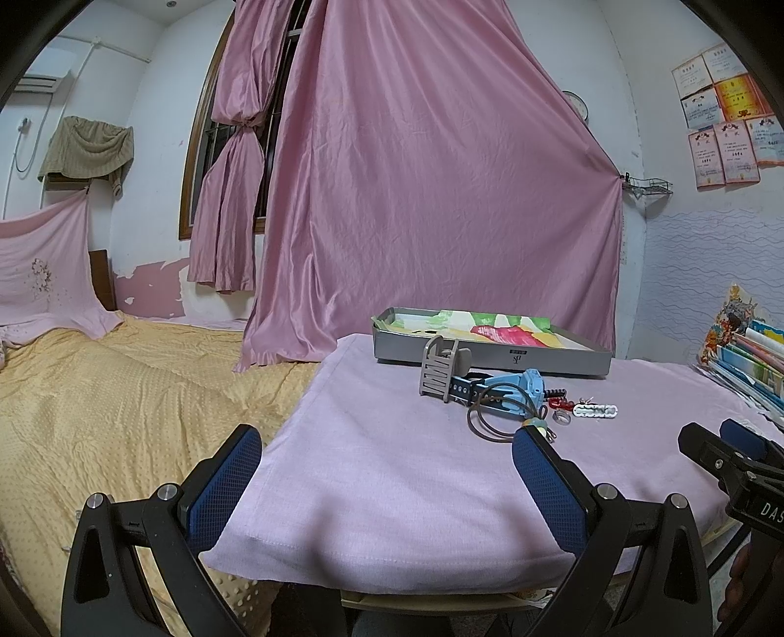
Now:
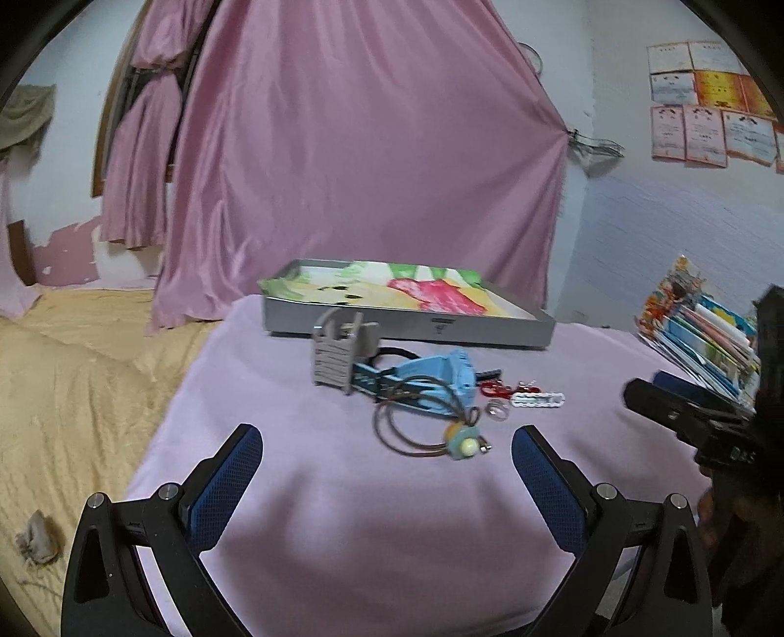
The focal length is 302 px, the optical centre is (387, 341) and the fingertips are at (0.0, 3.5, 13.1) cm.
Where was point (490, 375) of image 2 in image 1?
[557, 393]
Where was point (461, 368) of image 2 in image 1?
[533, 378]
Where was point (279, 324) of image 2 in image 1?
[385, 353]
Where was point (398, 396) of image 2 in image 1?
[485, 400]
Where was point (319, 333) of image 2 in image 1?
[426, 352]
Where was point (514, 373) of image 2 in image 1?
[576, 392]
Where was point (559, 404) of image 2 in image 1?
[613, 415]
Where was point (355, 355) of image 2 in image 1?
[453, 371]
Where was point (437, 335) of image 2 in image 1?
[514, 365]
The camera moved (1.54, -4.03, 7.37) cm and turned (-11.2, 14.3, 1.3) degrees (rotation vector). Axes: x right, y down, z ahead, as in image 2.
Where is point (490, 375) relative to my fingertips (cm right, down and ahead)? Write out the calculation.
In image 1: (557, 393)
Lens distortion: too large to triangulate
Estimated depth ≈ 27.3 cm
Right of the camera ≈ 9.8 cm
Down from the camera ≈ 3.2 cm
From the fingertips = (right, down, depth) - fingertips = (9.8, 3.2, 27.3) - (0.0, 3.5, 13.1) = (9.8, -0.3, 14.2) cm
Between the fingers? no
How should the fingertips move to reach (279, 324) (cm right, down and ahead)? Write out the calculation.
In image 1: (385, 353)
Lens distortion: small
Without the rotation = (385, 353) rotated by (11.2, -14.3, -1.3) degrees = (307, 294)
Parallax in y = 294 - 324 = -30 px
Pixels from centre = 294 - 341 = -47 px
Depth = (focal length · move down - pixels from centre · move ahead) / parallax = (302 · (-4.03) - (-47) · 7.37) / (-30) = (-1217.06 - (-346.39)) / (-30) = -870.67 / (-30) = 29.0 cm
Right of the camera ≈ -10.9 cm
Down from the camera ≈ -1.7 cm
From the fingertips = (right, down, depth) - fingertips = (-10.9, -1.7, 29.0) - (0.0, 3.5, 13.1) = (-10.9, -5.2, 15.9) cm
Between the fingers? no
